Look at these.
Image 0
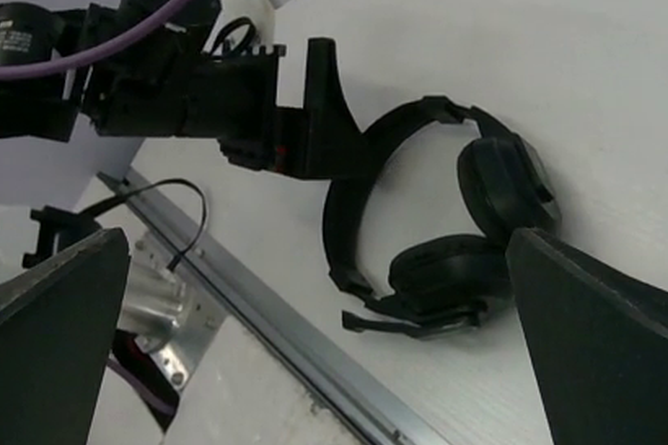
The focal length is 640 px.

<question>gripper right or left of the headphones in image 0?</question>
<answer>Left</answer>
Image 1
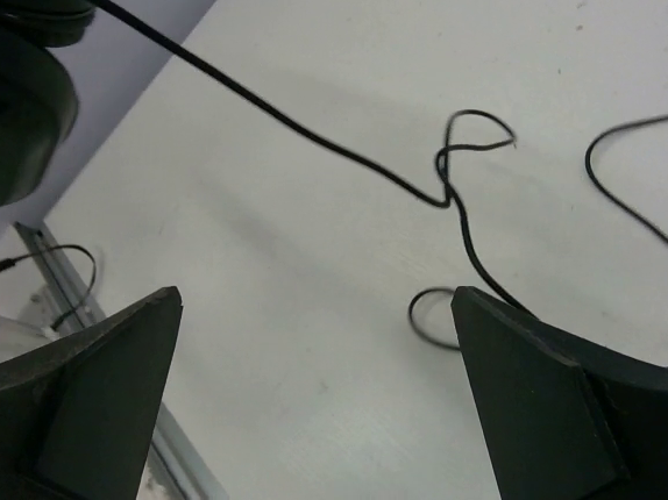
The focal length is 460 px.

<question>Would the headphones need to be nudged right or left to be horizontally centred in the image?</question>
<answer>Right</answer>
